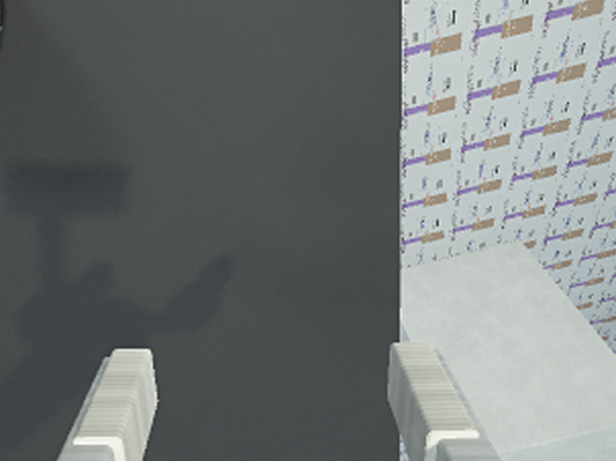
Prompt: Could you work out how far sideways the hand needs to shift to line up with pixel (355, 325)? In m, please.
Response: 0.082 metres right

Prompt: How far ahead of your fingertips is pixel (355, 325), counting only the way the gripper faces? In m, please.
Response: 0.236 metres

